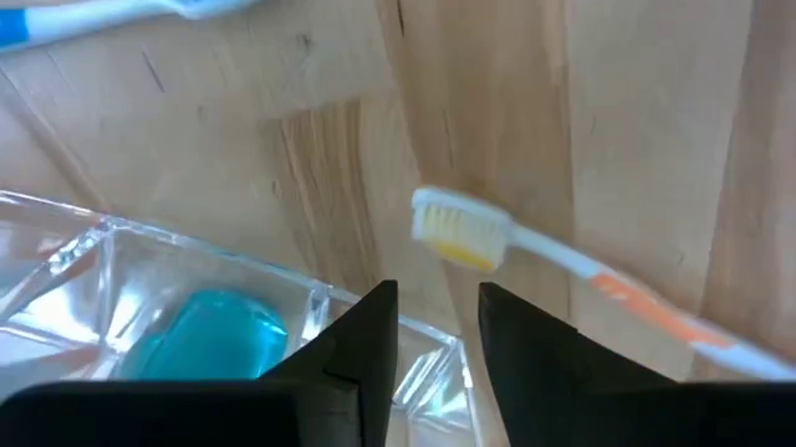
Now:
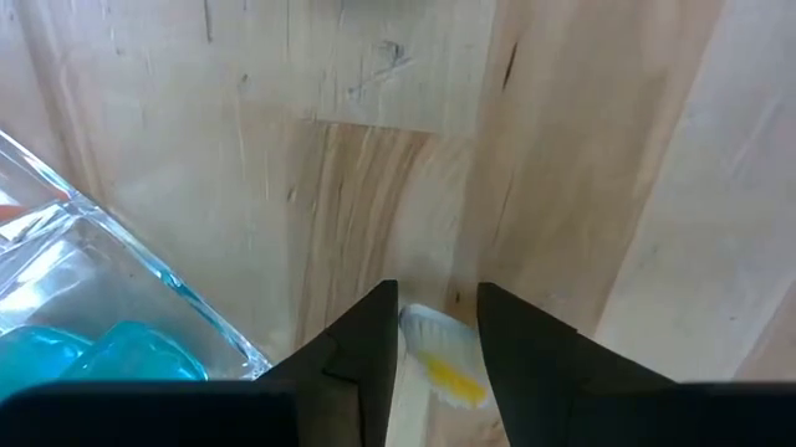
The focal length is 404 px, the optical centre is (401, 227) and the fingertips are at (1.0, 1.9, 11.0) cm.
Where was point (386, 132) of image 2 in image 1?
[325, 109]
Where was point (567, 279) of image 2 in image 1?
[529, 178]
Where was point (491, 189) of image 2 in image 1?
[431, 126]
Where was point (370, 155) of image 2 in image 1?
[321, 133]
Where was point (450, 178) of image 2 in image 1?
[392, 127]
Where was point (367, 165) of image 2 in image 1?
[322, 142]
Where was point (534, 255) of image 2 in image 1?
[491, 167]
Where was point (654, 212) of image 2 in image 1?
[579, 96]
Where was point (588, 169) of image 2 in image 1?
[504, 76]
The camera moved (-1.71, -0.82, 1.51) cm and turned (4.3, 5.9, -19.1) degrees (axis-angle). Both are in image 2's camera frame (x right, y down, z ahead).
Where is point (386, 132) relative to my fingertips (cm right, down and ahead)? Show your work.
In image 1: (325, 109)
Lens distortion: small
Without the rotation = (325, 109) rotated by (-4.3, -5.9, 19.1) degrees = (322, 114)
Disparity in x = 322 − 386 = -64 px
Pixels from centre = 322 − 401 = -79 px
Depth = (focal length × move right − pixels from centre × move ahead) / disparity = (404 × (-1.71) − (-79) × 1.51) / (-64) = (-690.84 − (-119.29)) / (-64) = -571.55 / (-64) = 8.9 cm
Right of the camera = (x − centre x) × depth / focal length = (386 − 401) × 8.9 / 404 = -0.3 cm
Down from the camera = (y − centre y) × depth / focal length = (132 − 227) × 8.9 / 404 = -2.1 cm
Offset = (right, down, depth) − fingertips = (-0.3, -2.1, 8.9) − (1.0, 1.9, 11.0) = (-1.3, -4.0, -2.1) cm
If I closed now, would that point be between the fingertips? no
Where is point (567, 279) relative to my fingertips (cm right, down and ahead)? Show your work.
In image 1: (529, 178)
Lens distortion: small
Without the rotation = (529, 178) rotated by (-4.3, -5.9, 19.1) degrees = (489, 245)
Disparity in x = 489 − 567 = -78 px
Pixels from centre = 489 − 401 = 88 px
Depth = (focal length × move right − pixels from centre × move ahead) / disparity = (404 × (-1.71) − 88 × 1.51) / (-78) = (-690.84 − 132.88) / (-78) = -823.72 / (-78) = 10.6 cm
Right of the camera = (x − centre x) × depth / focal length = (567 − 401) × 10.6 / 404 = 4.4 cm
Down from the camera = (y − centre y) × depth / focal length = (279 − 227) × 10.6 / 404 = 1.4 cm
Offset = (right, down, depth) − fingertips = (4.4, 1.4, 10.6) − (1.0, 1.9, 11.0) = (3.4, -0.5, -0.4) cm
If I closed now, would that point be between the fingertips? maybe
